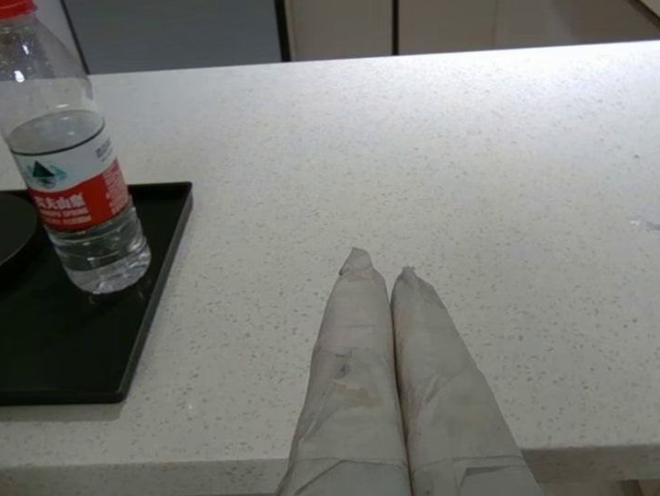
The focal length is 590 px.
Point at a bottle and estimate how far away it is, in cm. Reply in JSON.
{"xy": [38, 88], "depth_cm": 35.1}
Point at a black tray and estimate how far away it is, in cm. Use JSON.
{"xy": [34, 343], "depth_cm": 41.7}
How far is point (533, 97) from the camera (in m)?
0.637
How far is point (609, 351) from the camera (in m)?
0.379
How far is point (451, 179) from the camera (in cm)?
53.2
